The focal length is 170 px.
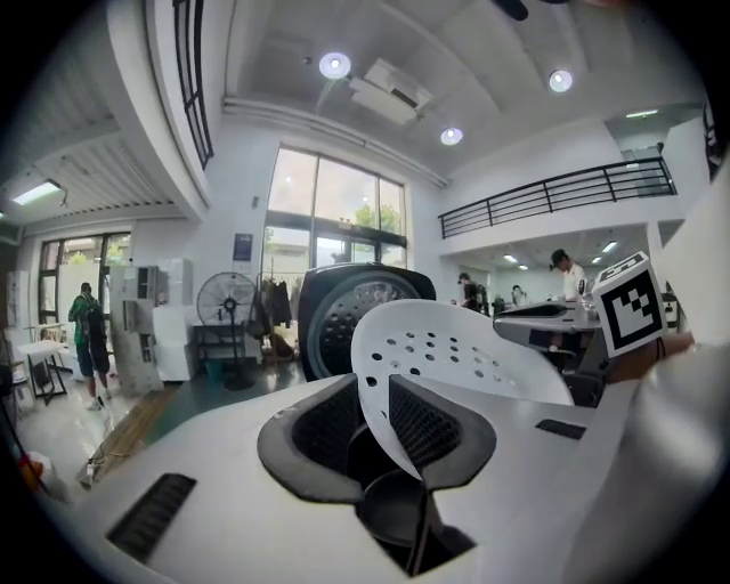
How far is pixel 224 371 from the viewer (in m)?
1.76

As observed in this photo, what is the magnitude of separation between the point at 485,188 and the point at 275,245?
5196 millimetres

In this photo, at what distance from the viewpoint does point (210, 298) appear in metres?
1.68

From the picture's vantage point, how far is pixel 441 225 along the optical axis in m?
4.97

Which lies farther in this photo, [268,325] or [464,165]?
[464,165]

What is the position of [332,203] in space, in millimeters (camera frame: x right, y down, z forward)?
(-833, -1897, 3476)

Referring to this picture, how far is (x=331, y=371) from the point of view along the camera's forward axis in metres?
0.26

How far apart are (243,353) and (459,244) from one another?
5.46 metres

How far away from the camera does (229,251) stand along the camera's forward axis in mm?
2237

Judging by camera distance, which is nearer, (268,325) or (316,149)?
(268,325)

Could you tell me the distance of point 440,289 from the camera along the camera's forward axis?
4.90 metres

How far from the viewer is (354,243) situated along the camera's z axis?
376.5 cm

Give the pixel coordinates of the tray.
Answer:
(457, 354)

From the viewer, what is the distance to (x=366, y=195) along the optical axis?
398.2cm

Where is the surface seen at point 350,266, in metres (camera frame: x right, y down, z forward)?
(-0.030, -0.037, 0.254)

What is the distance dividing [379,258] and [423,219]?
188.9cm

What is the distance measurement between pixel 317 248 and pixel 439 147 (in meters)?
4.64

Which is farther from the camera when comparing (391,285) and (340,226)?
(340,226)
